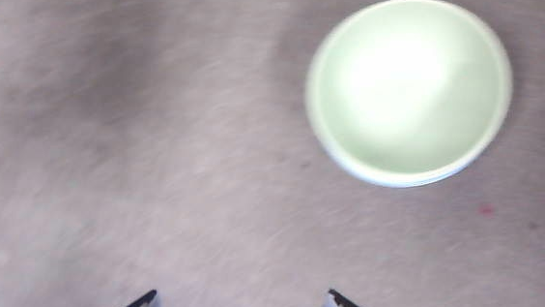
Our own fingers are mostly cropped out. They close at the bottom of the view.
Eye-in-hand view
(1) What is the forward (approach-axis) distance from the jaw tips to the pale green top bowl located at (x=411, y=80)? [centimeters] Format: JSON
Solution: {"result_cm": 28.0}
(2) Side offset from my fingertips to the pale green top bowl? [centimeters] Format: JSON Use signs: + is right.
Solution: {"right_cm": 14.6}
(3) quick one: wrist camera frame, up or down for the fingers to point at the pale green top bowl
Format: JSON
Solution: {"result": "up"}
